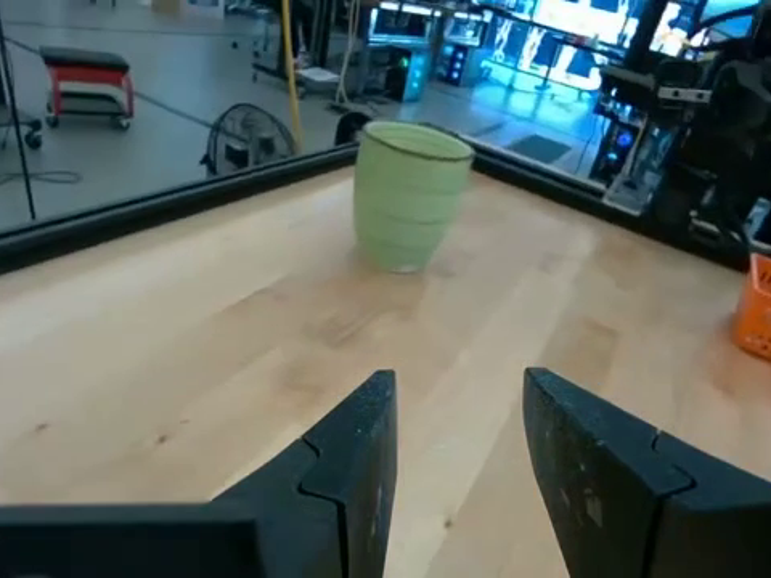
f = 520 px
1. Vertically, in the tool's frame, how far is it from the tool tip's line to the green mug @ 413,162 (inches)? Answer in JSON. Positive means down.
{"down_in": -0.7}
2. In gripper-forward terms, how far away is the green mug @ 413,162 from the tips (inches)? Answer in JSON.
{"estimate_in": 11.0}
